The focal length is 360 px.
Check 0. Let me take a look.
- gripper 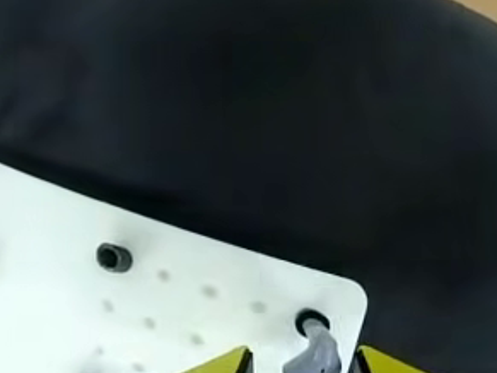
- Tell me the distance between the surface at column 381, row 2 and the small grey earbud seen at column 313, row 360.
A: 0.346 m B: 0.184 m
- B: 0.184 m
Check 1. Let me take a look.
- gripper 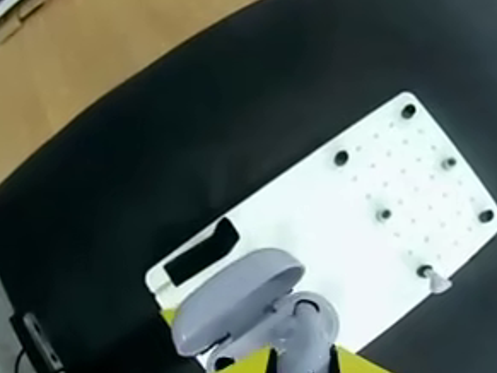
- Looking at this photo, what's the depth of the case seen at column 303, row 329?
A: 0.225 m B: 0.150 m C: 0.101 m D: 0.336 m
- C: 0.101 m
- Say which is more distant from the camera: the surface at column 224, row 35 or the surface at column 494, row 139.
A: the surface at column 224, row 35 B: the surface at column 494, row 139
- A: the surface at column 224, row 35
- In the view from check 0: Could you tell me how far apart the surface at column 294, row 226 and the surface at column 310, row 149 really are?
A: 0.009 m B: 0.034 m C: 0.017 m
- B: 0.034 m
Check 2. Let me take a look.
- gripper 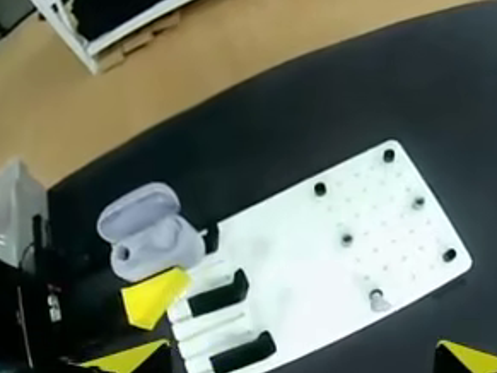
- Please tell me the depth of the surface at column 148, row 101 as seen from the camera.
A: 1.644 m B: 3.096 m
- A: 1.644 m
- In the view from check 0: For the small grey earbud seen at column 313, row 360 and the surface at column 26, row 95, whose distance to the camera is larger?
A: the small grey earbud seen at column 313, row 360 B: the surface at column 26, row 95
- B: the surface at column 26, row 95
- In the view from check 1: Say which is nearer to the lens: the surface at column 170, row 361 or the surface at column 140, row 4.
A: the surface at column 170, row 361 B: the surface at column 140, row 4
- A: the surface at column 170, row 361
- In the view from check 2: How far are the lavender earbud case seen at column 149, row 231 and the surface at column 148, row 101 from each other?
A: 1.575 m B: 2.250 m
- A: 1.575 m
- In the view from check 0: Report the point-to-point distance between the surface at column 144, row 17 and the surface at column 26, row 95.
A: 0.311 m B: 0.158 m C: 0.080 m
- C: 0.080 m
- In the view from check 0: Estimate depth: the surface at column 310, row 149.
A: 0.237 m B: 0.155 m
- B: 0.155 m
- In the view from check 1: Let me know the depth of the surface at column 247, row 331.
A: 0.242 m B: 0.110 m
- B: 0.110 m
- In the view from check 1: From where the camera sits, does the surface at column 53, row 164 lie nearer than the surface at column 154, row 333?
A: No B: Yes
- A: No
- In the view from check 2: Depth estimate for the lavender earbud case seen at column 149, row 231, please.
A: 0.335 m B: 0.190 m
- B: 0.190 m
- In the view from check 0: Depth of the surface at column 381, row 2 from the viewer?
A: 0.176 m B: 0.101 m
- A: 0.176 m
